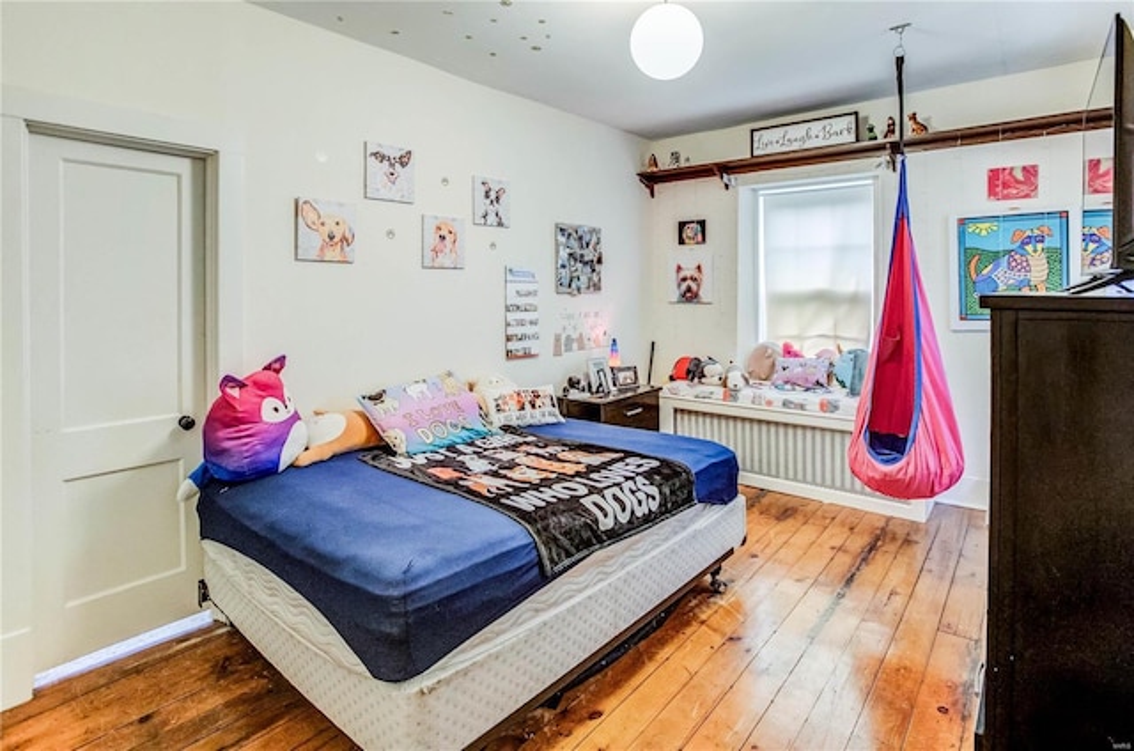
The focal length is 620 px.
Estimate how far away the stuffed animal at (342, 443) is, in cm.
275.0
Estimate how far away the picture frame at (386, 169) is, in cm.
317.4
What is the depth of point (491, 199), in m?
3.703
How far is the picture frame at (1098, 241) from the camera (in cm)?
329.7
